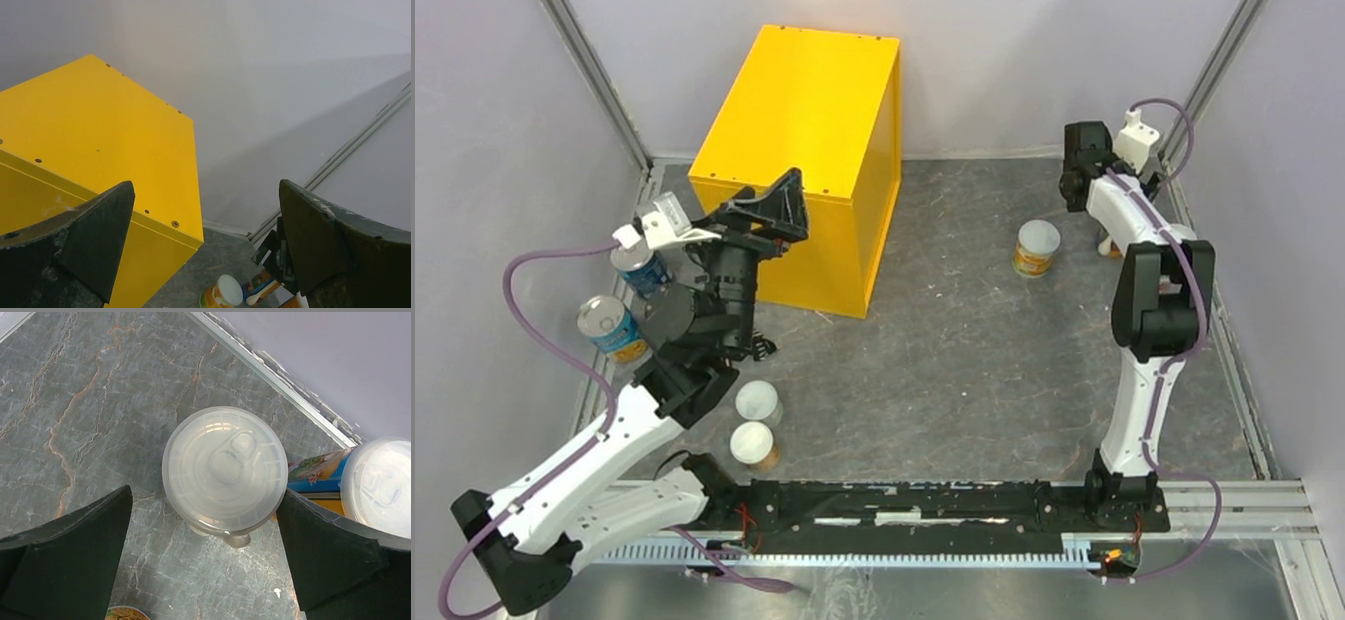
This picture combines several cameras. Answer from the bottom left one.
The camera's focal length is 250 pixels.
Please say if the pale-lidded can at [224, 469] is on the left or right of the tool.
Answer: right
